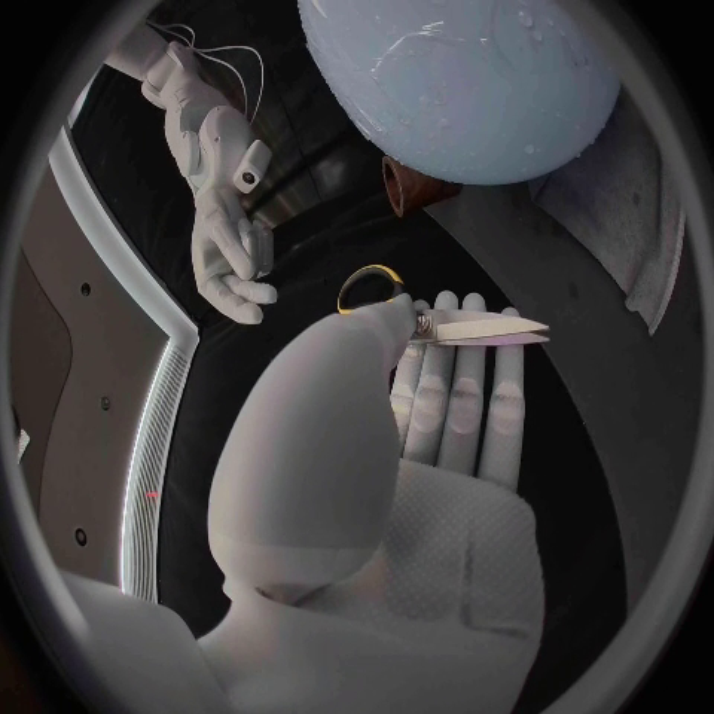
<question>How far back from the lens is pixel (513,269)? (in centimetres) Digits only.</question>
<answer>21.5</answer>
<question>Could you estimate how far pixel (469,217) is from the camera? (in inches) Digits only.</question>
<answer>10.9</answer>
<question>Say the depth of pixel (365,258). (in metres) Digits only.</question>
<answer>0.966</answer>
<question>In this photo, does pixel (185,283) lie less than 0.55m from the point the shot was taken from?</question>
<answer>No.</answer>
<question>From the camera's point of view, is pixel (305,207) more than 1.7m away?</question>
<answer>No.</answer>
